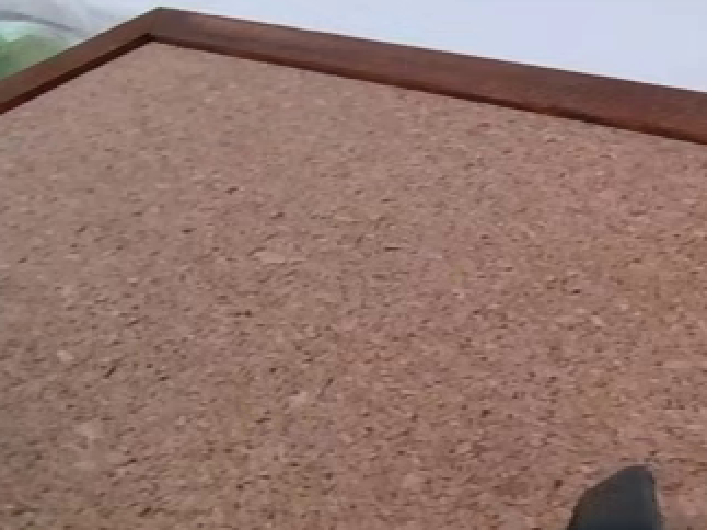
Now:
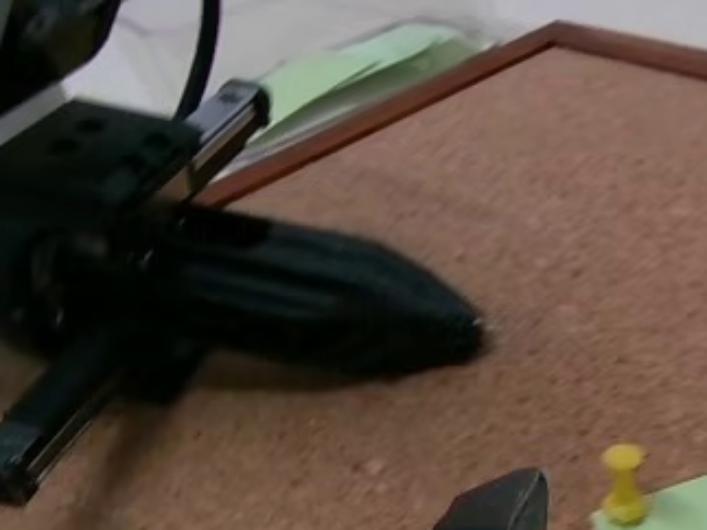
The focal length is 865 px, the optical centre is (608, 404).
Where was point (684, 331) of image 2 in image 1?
[248, 449]
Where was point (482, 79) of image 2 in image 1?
[50, 90]
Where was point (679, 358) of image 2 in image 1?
[234, 495]
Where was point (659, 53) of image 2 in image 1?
[279, 42]
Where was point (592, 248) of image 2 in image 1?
[141, 326]
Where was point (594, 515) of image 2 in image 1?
out of view
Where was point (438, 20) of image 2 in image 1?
out of view
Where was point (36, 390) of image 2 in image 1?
out of view
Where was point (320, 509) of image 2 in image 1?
out of view
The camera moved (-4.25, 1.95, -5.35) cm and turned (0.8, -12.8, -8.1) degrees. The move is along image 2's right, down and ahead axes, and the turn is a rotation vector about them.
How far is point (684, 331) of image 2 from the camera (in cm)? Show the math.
Same point in image 1: (248, 449)
Lens distortion: small
With the camera's turn undone = (248, 449) rotated by (-0.8, 12.8, 8.1) degrees = (455, 423)
Parallax in x = 455 - 684 = -229 px
Pixels from centre = 455 - 608 = -153 px
Depth = (focal length * move right - pixels from centre * move ahead) / parallax = (865 * (-4.25) - (-153) * (-5.35)) / (-229) = (-3676.25 - 818.55) / (-229) = -4494.8 / (-229) = 19.6 cm
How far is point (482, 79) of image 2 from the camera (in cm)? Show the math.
Same point in image 1: (50, 90)
Lens distortion: too large to triangulate
Depth ≈ 34.0 cm
